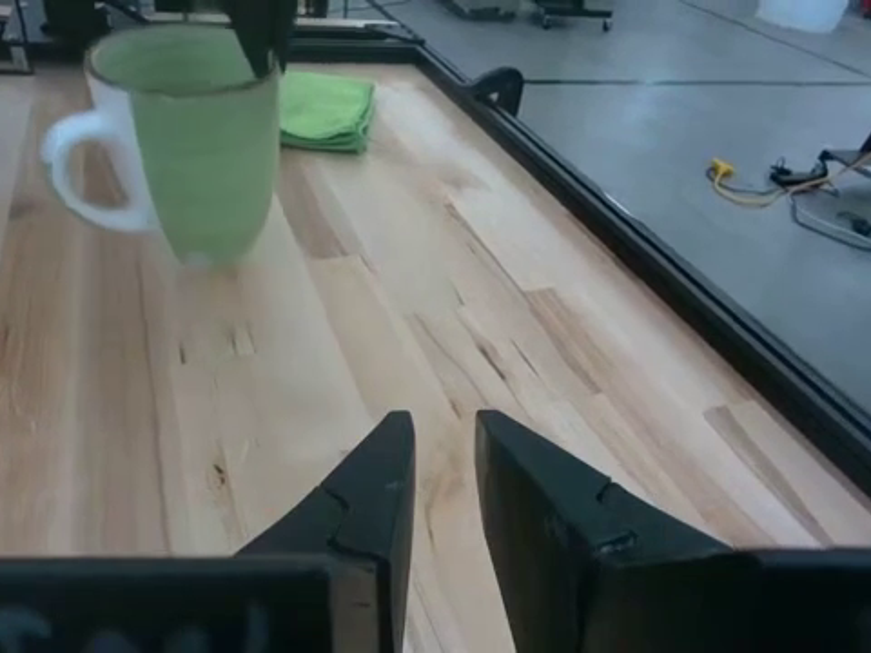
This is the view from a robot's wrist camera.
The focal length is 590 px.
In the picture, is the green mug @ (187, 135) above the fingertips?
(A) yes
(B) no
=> (A)
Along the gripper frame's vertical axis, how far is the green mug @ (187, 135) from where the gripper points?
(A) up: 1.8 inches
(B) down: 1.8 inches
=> (A)
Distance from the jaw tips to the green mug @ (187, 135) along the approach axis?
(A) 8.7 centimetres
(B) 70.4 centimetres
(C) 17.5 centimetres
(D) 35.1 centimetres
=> (C)
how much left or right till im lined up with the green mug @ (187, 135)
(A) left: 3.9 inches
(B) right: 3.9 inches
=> (A)
